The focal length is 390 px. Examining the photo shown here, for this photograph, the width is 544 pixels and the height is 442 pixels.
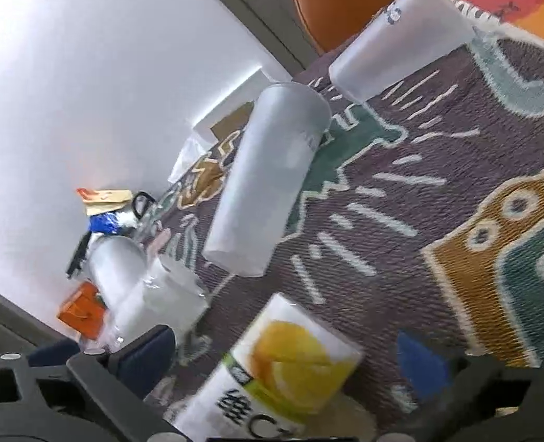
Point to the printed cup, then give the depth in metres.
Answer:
(287, 379), 0.174 metres

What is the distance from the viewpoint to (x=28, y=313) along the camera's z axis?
2.327 metres

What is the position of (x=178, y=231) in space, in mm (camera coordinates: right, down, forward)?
(-126, 14, 520)

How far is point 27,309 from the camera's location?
2.336 metres

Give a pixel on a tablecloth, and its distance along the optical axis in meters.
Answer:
(454, 216), 0.221 meters

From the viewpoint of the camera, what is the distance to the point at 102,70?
5.340ft

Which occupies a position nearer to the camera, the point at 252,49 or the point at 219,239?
the point at 219,239

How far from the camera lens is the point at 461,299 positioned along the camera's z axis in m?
0.184

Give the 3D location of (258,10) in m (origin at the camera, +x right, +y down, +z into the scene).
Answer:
(-0.061, -0.916, 1.520)

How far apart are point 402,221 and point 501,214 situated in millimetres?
73

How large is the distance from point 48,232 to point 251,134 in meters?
2.241

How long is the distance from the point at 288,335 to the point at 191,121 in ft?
5.807

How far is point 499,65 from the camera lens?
9.90 inches

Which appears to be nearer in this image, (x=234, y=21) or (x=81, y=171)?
(x=234, y=21)

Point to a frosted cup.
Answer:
(266,179)

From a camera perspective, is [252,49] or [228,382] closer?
[228,382]

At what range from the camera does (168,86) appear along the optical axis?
1.712m

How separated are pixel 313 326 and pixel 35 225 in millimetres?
2420

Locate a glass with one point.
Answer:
(119, 268)

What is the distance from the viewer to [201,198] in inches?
21.07

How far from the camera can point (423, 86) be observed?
1.081 feet
